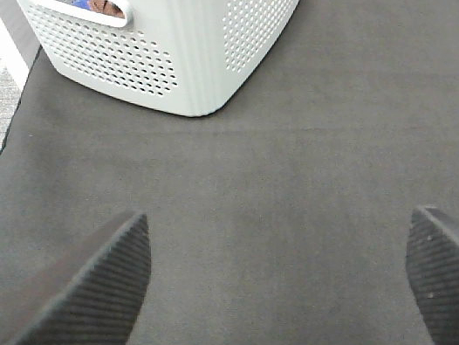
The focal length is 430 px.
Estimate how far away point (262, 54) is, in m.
0.535
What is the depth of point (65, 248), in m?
0.382
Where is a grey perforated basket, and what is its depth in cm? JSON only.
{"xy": [183, 39], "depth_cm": 39.3}
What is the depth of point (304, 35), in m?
0.593
